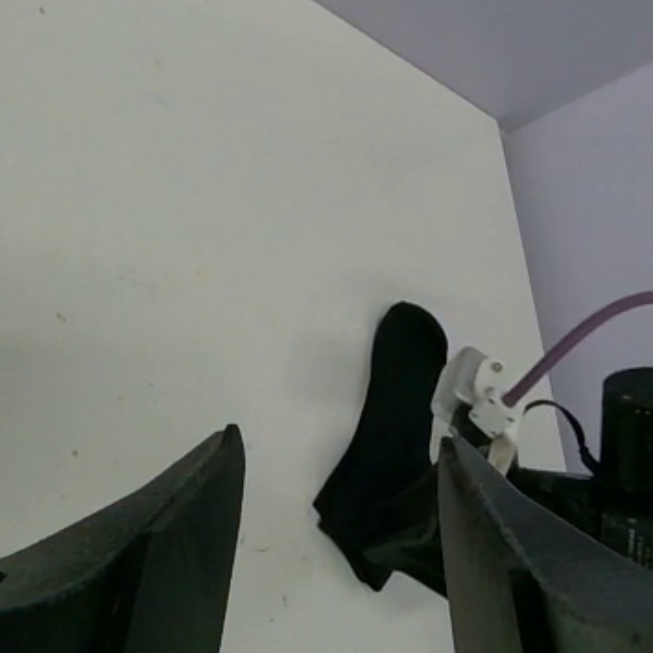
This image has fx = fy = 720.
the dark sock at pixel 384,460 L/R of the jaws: Right.
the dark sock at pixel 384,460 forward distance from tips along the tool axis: 0.226 m.
